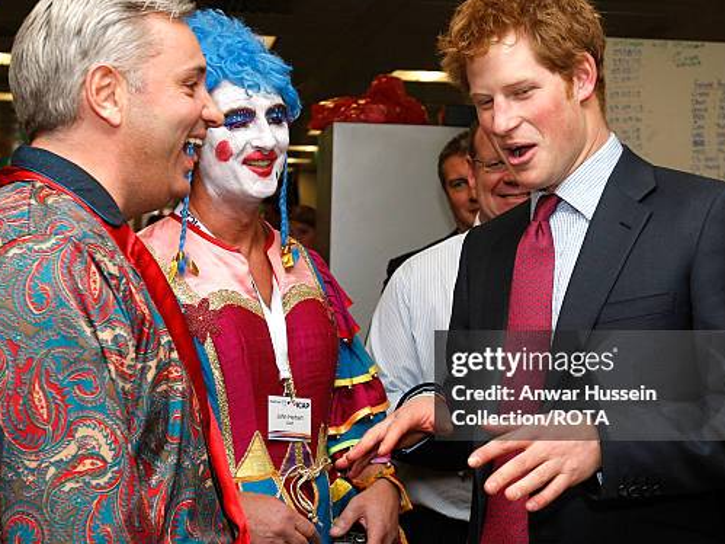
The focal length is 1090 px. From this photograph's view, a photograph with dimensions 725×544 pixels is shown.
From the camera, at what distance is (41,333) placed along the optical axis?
1225 mm

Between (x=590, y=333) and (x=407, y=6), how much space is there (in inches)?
237

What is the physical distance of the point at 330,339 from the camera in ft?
7.44

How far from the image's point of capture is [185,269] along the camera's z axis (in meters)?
2.18

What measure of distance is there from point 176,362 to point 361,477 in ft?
3.25

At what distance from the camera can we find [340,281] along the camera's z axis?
394cm

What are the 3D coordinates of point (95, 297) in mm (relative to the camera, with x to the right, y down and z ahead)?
(-314, 30, 1273)

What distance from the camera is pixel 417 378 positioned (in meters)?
2.66

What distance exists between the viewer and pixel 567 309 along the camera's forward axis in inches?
66.7

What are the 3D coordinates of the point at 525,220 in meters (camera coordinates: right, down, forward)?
(0.30, -0.10, 2.01)

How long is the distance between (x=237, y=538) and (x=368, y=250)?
8.13ft

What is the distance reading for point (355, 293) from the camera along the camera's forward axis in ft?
12.9

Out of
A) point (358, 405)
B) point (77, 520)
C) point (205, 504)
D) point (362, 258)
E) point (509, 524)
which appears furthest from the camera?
point (362, 258)

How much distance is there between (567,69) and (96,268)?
3.00ft

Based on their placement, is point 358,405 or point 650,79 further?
point 650,79

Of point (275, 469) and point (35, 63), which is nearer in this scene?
point (35, 63)

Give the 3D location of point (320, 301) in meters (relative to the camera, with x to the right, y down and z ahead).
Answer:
(-0.09, 0.06, 2.30)

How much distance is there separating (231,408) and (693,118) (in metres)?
2.95

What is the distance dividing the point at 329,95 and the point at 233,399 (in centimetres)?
864

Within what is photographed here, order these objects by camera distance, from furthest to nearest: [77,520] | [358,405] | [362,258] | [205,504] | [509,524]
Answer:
1. [362,258]
2. [358,405]
3. [509,524]
4. [205,504]
5. [77,520]

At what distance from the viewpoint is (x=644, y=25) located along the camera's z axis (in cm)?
786

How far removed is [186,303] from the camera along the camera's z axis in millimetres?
2118

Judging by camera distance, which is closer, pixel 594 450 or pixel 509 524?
pixel 594 450
